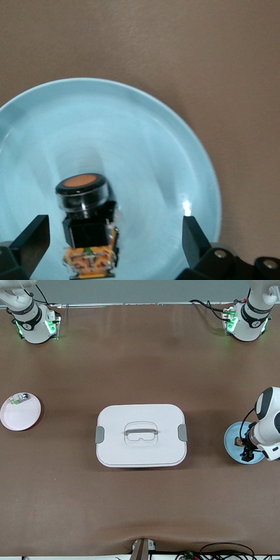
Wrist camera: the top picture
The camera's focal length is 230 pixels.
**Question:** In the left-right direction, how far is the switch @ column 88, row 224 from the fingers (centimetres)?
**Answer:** 1.7 cm to the left

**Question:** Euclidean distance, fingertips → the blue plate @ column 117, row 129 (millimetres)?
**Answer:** 72 mm

